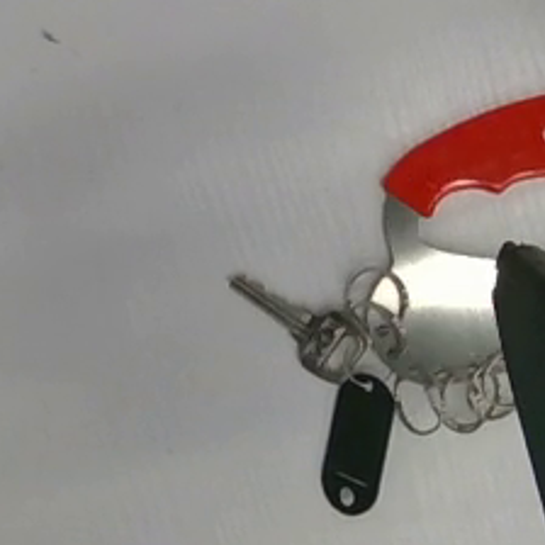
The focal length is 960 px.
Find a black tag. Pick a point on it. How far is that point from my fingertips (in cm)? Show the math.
Where the fingertips would meet: at (209, 264), depth ≈ 14.9 cm
Black tag: at (363, 412), depth ≈ 33.2 cm
Ahead = object depth − fingertip depth = 33.2 − 14.9 = 18.3 cm
Right of the fingertips ≈ 5.2 cm
Down from the fingertips ≈ 7.3 cm
Straight-line distance = √(ahead² + right² + down²) = √(18.3² + 5.2² + 7.3²) = 20.4 cm
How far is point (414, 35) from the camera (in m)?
0.332
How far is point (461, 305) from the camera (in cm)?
33.0
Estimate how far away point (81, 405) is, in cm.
34.4
